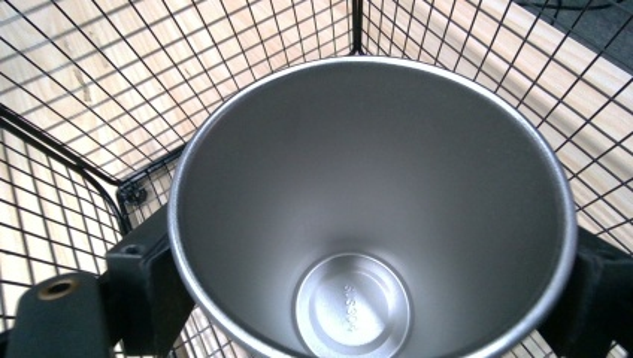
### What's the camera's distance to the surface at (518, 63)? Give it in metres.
around 0.236 meters

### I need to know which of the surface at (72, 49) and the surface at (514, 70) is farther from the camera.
the surface at (72, 49)

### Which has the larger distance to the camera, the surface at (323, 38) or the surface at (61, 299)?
the surface at (323, 38)

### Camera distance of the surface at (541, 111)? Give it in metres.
around 0.218 meters

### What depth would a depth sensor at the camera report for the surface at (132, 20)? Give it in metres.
around 0.310 meters

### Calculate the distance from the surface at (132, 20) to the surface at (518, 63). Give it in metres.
around 0.341 meters

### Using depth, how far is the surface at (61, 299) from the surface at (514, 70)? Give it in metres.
around 0.275 meters

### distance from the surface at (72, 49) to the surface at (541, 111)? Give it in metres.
around 0.394 meters

